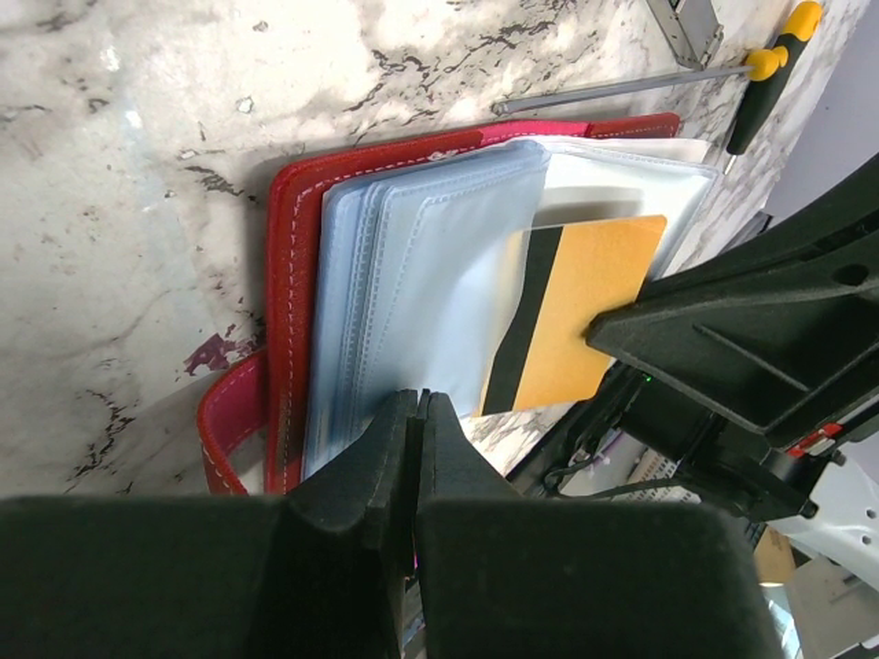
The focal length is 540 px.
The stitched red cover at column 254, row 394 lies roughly 4.8 centimeters from the fingertips.
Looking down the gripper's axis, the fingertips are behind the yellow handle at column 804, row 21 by 21.3 centimeters.
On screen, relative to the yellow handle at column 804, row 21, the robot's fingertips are lower.
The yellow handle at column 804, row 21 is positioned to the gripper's right.
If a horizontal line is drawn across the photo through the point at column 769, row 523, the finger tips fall above it.
